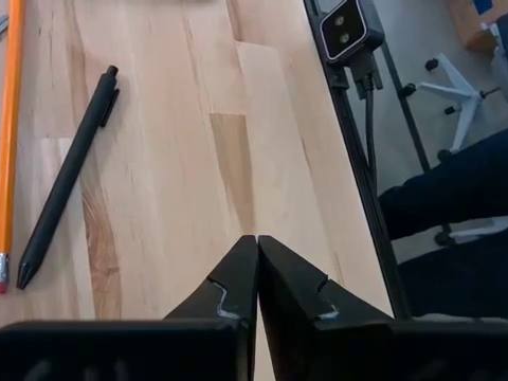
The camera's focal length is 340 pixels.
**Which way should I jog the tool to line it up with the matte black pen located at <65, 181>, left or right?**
left

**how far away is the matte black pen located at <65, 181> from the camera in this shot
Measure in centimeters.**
19.2 centimeters

